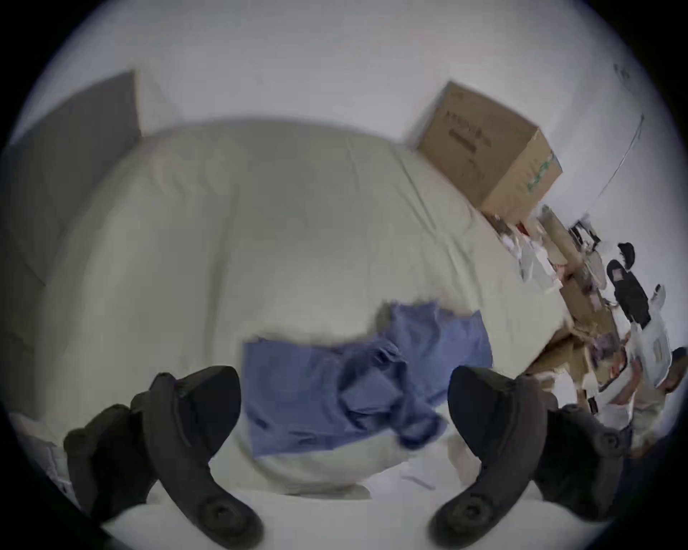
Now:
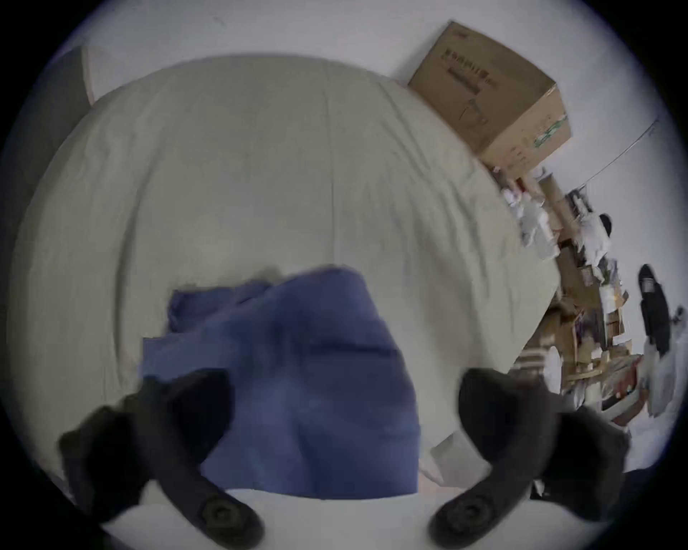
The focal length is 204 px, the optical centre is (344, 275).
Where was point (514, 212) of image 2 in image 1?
[513, 253]
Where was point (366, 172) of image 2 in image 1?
[389, 235]
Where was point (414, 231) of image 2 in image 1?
[424, 275]
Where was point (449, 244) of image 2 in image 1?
[451, 283]
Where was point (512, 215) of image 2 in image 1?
[512, 256]
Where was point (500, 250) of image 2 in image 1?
[497, 285]
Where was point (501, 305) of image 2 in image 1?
[498, 328]
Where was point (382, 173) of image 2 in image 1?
[400, 235]
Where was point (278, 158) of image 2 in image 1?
[331, 225]
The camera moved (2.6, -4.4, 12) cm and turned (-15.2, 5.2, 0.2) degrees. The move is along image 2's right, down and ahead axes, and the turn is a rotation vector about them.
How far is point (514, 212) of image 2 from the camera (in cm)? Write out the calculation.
In image 1: (513, 253)
Lens distortion: too large to triangulate
Depth by eye ~ 55.0 cm
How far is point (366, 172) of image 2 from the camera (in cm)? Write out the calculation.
In image 1: (389, 235)
Lens distortion: too large to triangulate
Depth by eye ~ 27.7 cm
